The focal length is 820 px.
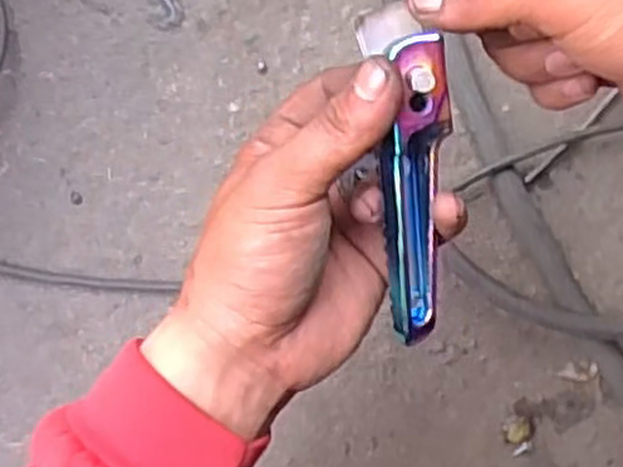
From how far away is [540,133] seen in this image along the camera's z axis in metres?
0.482

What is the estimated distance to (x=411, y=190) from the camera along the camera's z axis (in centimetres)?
29.1

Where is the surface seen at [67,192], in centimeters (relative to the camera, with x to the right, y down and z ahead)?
(-15.3, -2.6, 50.9)

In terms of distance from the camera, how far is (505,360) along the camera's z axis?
1.671 ft

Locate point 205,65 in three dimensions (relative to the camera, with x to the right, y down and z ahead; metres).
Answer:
(-0.066, -0.104, 0.497)

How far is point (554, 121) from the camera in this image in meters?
0.481

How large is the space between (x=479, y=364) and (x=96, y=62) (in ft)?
0.985

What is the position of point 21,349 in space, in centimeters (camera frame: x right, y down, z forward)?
(-18.4, 7.2, 52.7)

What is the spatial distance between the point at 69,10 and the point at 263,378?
1.012 feet

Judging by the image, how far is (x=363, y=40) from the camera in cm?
27.9

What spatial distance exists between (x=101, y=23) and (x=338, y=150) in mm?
289

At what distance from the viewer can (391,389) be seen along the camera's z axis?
0.513 metres

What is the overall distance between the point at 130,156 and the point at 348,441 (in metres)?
0.222

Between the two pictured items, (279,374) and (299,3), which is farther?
(299,3)

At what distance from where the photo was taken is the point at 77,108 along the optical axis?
50.2 centimetres

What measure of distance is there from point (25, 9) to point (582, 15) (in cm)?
37.0

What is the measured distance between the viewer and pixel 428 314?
301 millimetres

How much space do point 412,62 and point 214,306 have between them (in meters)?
0.105

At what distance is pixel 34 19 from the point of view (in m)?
0.495
